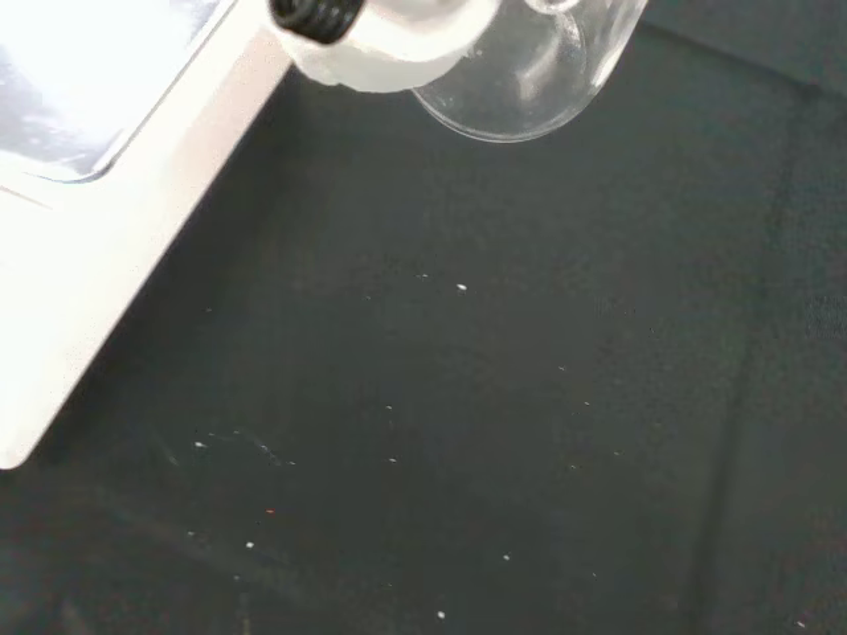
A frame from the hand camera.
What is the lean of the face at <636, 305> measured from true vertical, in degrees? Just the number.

90

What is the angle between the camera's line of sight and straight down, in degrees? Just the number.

26

